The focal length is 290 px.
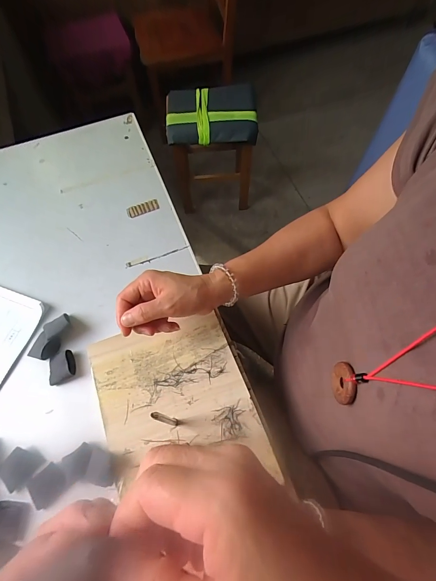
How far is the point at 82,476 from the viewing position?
35.6cm

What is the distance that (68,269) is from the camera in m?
0.49

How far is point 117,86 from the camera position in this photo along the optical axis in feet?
4.20

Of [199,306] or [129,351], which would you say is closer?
[199,306]

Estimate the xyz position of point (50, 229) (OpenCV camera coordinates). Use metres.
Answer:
(-0.297, -0.108, 0.523)

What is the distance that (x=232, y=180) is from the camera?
129.9 centimetres

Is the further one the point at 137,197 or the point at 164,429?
the point at 137,197

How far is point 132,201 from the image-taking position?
21.61 inches

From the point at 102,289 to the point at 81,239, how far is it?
10.8cm

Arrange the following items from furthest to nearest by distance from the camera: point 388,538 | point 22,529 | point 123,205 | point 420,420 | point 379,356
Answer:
point 123,205
point 22,529
point 388,538
point 379,356
point 420,420

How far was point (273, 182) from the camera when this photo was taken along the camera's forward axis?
144.9 centimetres

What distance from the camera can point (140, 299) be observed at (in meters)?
0.35

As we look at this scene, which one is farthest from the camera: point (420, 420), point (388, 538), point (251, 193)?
point (251, 193)

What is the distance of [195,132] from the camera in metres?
1.04

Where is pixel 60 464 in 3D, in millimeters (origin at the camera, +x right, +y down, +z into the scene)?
(-196, 217, 367)

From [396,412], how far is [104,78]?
1.55 metres

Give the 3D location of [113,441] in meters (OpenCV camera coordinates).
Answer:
(-0.130, 0.188, 0.367)

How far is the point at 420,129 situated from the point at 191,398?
36.9cm

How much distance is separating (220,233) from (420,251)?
1214mm

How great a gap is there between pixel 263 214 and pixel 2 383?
1209 mm

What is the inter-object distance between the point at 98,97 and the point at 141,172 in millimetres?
1092

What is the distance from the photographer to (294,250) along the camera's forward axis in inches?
15.26

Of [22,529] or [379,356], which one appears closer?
[379,356]
